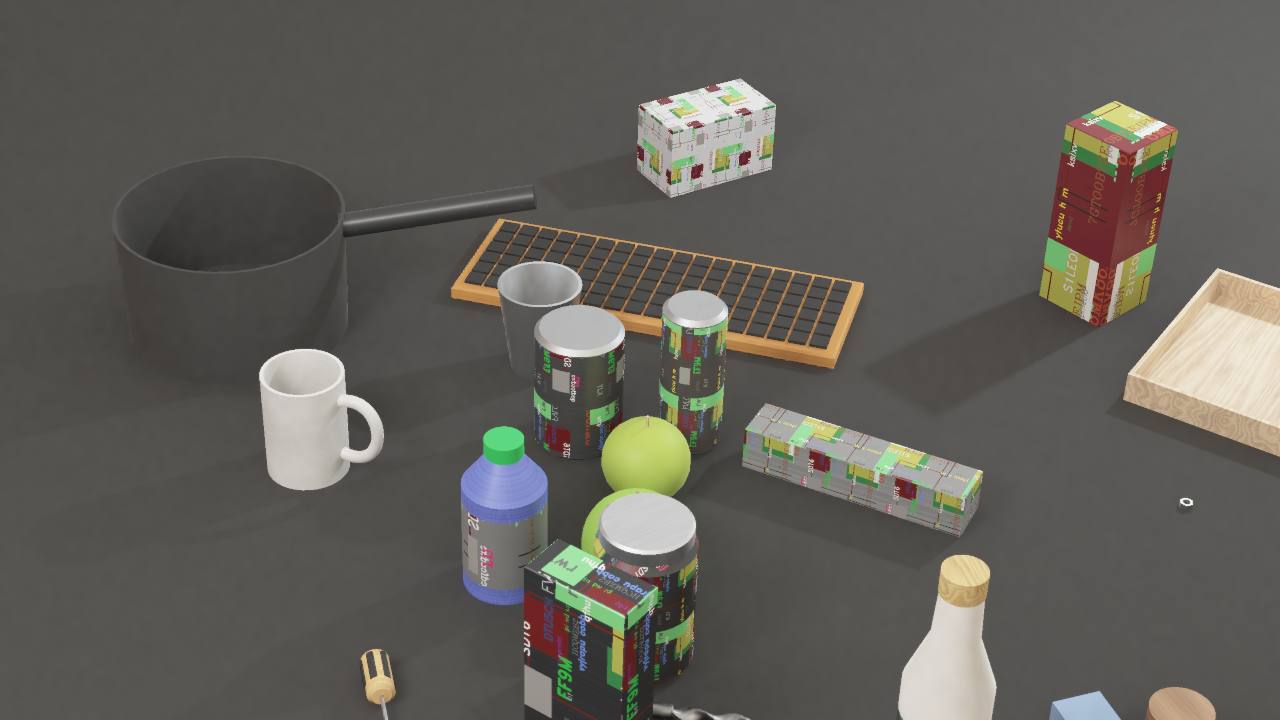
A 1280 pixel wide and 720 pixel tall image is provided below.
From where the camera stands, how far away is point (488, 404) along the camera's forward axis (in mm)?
1846

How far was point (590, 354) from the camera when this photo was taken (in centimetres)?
172.3

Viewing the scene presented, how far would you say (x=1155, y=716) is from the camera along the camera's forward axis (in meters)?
1.496

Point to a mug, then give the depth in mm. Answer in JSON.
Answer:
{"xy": [311, 420], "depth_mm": 1704}

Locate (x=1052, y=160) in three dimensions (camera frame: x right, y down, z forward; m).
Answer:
(0.426, -0.206, 2.226)

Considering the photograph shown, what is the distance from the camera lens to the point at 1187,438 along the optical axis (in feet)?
6.013

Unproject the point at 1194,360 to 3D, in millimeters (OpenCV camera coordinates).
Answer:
(495, 0, 1925)

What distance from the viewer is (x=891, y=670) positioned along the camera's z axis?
158.5 centimetres

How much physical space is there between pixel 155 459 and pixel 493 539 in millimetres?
340

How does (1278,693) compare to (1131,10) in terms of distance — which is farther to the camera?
(1131,10)

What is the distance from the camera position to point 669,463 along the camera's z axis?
5.584 feet

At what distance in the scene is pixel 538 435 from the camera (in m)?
1.790

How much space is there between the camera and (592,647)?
138.9cm

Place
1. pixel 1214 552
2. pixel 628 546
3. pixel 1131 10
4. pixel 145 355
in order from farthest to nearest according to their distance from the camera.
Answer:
pixel 1131 10 → pixel 145 355 → pixel 1214 552 → pixel 628 546

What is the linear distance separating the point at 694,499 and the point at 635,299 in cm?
27.4

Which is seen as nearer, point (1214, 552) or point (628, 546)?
point (628, 546)

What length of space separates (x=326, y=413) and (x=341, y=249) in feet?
0.715

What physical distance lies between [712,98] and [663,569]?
2.536 ft
